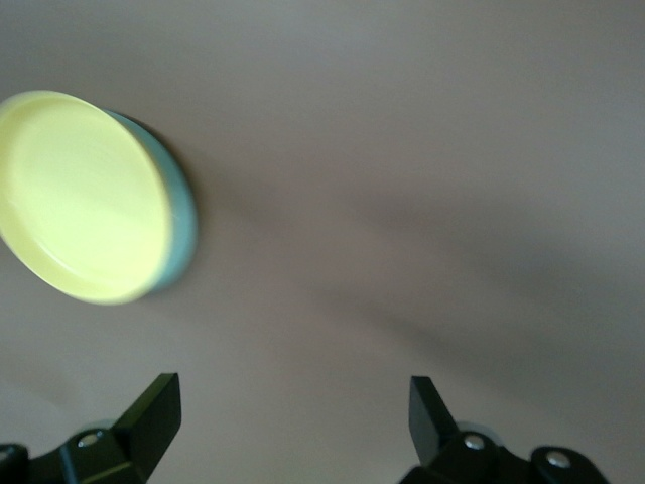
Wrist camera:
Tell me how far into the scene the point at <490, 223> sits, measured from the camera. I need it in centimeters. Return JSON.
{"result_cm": 31}
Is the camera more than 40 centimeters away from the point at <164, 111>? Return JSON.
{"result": false}
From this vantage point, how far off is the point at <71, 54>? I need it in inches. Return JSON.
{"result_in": 13}
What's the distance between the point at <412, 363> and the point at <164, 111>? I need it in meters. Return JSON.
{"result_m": 0.32}
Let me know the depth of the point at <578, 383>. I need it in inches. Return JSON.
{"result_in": 13}
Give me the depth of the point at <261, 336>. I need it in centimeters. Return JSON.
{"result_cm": 40}
